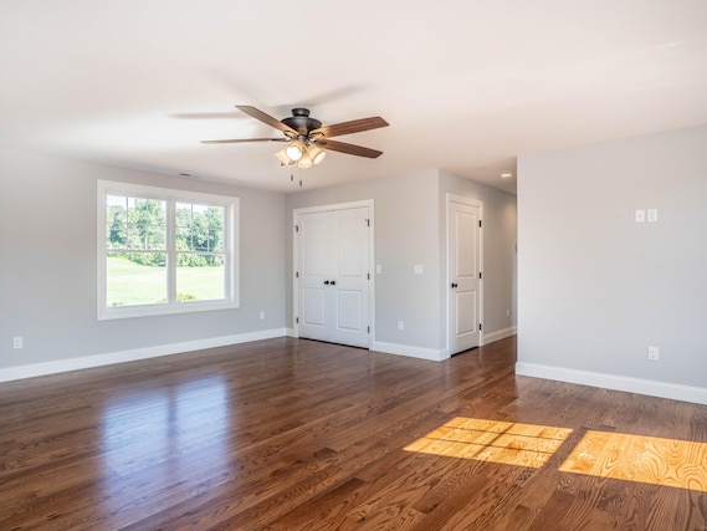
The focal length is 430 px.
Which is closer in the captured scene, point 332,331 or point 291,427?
point 291,427

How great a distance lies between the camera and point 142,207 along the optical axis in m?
5.40

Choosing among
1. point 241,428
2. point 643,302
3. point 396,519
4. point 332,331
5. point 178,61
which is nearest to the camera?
point 396,519

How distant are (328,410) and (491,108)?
2654mm

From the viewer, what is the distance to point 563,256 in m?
4.31

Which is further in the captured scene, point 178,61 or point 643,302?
point 643,302

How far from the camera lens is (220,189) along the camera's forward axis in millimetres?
6117

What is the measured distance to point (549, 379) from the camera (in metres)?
4.35

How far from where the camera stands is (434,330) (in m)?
5.27

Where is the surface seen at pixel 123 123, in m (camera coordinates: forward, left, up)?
(3.50, 1.91, 1.17)

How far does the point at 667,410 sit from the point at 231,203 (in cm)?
557

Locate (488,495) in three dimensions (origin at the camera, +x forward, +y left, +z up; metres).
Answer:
(2.21, -0.70, -1.19)

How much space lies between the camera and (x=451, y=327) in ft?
18.1

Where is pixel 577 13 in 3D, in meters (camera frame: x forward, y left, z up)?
(2.02, -1.05, 1.18)

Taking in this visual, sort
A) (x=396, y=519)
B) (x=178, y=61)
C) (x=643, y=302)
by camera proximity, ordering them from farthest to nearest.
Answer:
1. (x=643, y=302)
2. (x=178, y=61)
3. (x=396, y=519)

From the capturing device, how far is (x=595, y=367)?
4.13m

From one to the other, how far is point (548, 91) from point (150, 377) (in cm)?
445

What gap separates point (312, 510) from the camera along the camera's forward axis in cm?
206

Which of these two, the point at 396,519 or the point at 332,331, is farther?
the point at 332,331

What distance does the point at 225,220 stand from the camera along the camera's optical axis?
20.7ft

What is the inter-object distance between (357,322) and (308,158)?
3347mm

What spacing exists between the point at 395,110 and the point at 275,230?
410cm

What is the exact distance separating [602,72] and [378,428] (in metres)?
2.74
